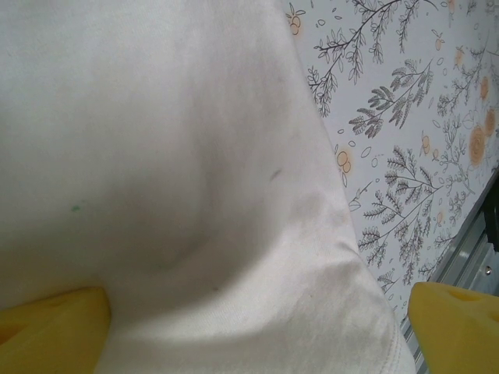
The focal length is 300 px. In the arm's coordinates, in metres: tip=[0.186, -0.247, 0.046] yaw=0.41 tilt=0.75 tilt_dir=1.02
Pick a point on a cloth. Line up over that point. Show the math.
Cloth: at (170, 181)
Spot straight below the gripper: (213, 274)
Error right in the picture ≈ -0.016 m
Error up in the picture ≈ 0.036 m
Picture right, in the arm's axes = (cos(yaw), sin(yaw)) = (cos(0.41), sin(0.41)) = (0.917, 0.399)
Picture up, in the arm's axes = (-sin(yaw), cos(yaw)) = (-0.399, 0.917)
Move = error right × picture right + error up × picture up = -0.016 × (0.917, 0.399) + 0.036 × (-0.399, 0.917) = (-0.029, 0.027) m
Goal = tip + move = (0.186, -0.247) + (-0.029, 0.027) = (0.157, -0.220) m
Distance to move = √((-0.029)² + 0.027²) = 0.040 m
Lined up to begin with (within 0.02 m)? 0.040 ≥ 0.02, so no
